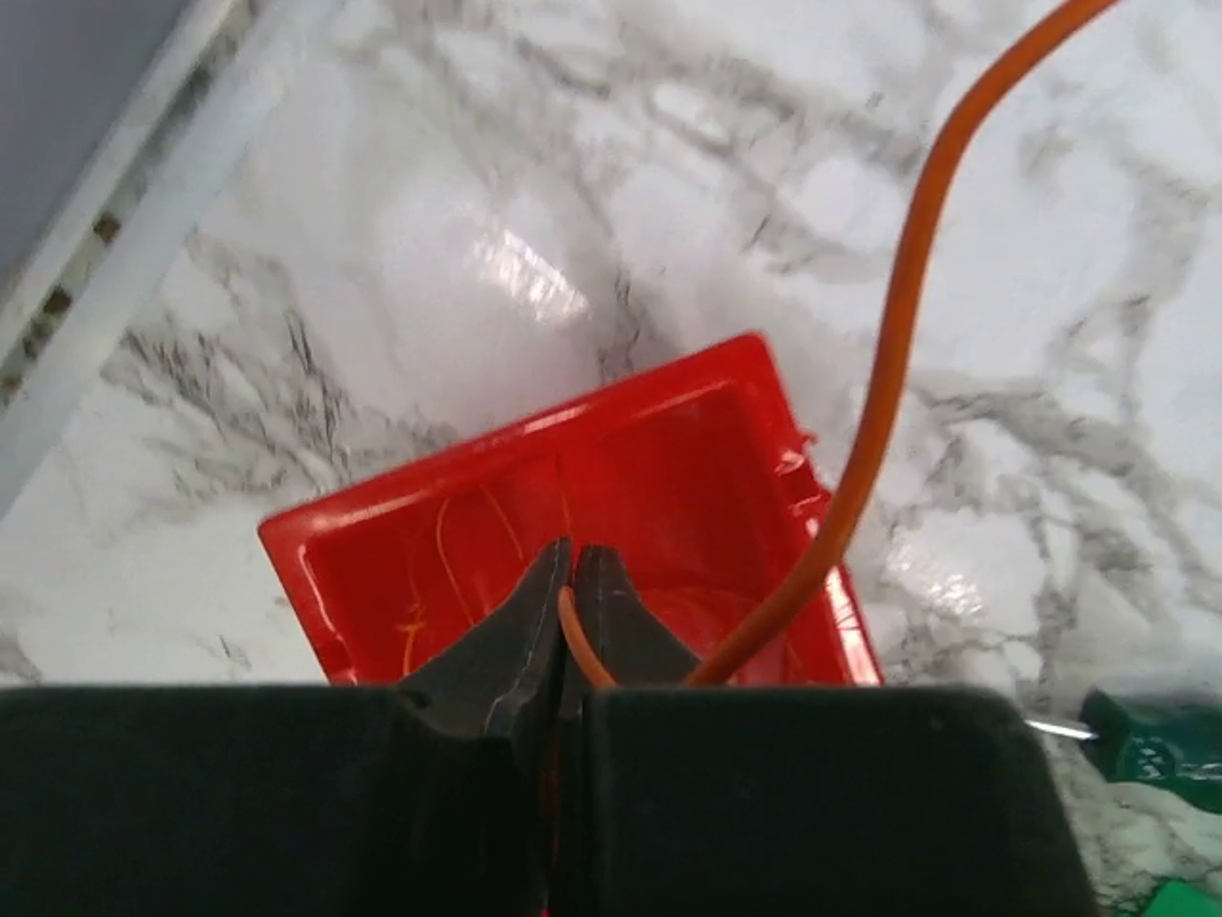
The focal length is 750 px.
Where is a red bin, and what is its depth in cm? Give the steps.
Pixel: (516, 436)
Edge pixels: (315, 652), (808, 460)
Span in the image = sqrt((808 - 315)**2 + (652 - 460)**2) = 529 px
True span ~ 11.9 cm
Depth = focal length * true span / span in the image = 750 * 11.9 / 529 = 16.9 cm
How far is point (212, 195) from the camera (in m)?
0.234
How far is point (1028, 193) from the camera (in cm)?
22.9
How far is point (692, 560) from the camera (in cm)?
24.5
